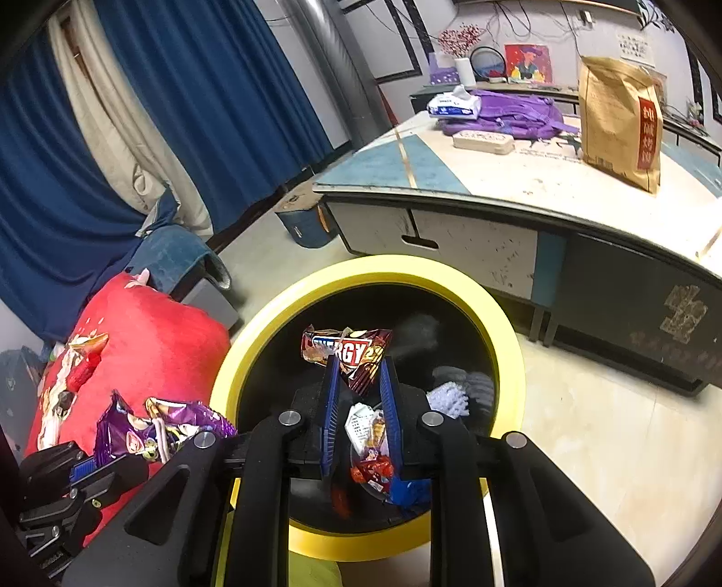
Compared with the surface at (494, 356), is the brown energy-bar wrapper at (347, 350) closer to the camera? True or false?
True.

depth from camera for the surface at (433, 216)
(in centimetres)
Approx. 55.8 centimetres.

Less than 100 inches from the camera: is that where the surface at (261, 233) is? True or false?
True.

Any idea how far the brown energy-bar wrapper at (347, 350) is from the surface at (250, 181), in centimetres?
Approx. 200.9 centimetres.

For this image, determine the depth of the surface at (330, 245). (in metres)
Approx. 1.314 metres.

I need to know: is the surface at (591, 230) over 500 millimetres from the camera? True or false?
False.

